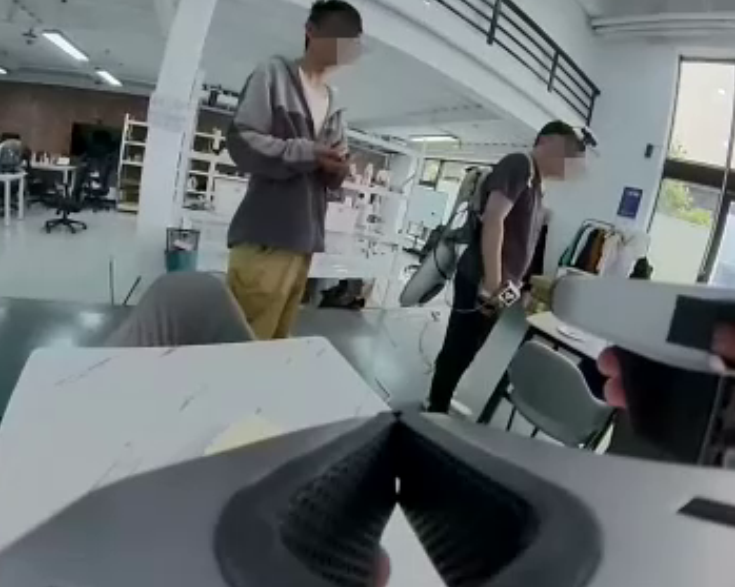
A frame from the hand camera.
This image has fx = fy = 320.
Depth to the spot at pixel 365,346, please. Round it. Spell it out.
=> Eight feet.
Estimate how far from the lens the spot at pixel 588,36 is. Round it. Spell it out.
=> Eleven feet.
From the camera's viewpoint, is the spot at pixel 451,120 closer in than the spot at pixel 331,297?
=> No.
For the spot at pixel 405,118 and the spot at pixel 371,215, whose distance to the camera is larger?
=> The spot at pixel 405,118.
